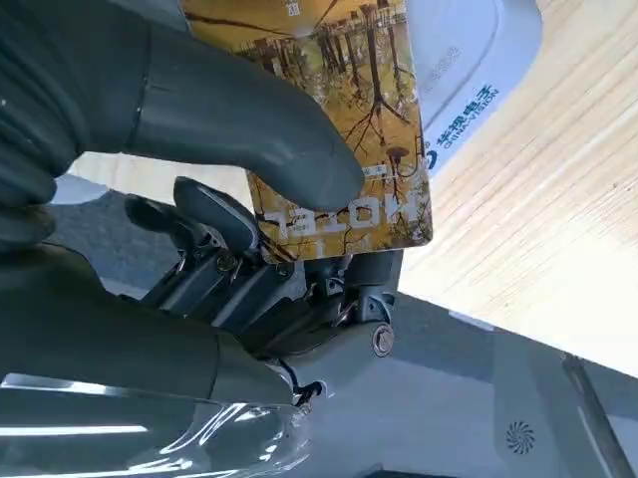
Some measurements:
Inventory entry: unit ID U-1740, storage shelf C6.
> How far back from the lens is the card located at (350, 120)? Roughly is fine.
~4 in
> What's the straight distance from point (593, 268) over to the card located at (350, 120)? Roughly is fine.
~8 in
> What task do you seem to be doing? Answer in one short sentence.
I seem to be handling a hotel card at a pale card-reader-like device.
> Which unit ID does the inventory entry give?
U-1740
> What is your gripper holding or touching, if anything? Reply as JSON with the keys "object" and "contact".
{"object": "hotel card with a yellow-brown tree picture", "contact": true}
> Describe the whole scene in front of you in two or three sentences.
A dark robotic hand with jointed fingers reaches in from the left, over a light wood-grain surface. Near the top are a card printed with an autumn tree scene and a pale device with blue lettering. Beyond the edge of the surface, the area below is grey.
